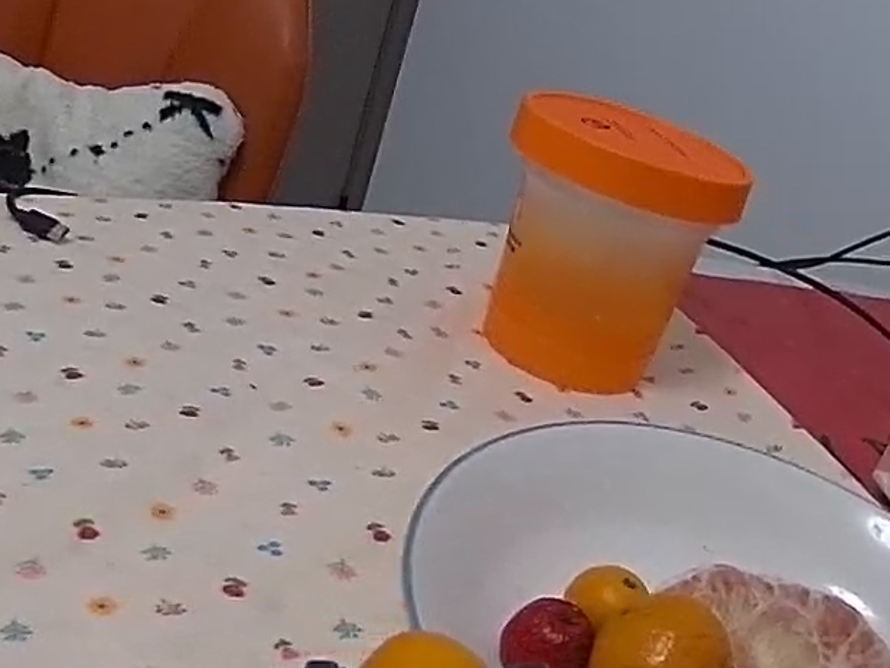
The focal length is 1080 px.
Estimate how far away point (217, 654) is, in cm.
26.7
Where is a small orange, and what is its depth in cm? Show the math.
Location: (662, 660)
Opposite edges: (589, 664), (730, 664)
Apparent size = 730 - 589 = 141 px
Real size ≈ 3.6 cm
Distance = focal length * real size / apparent size = 1080 * 3.6 / 141 = 27.6 cm
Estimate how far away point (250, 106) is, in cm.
81.1
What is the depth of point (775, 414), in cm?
47.3
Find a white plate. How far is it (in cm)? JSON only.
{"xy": [543, 504], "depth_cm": 32.1}
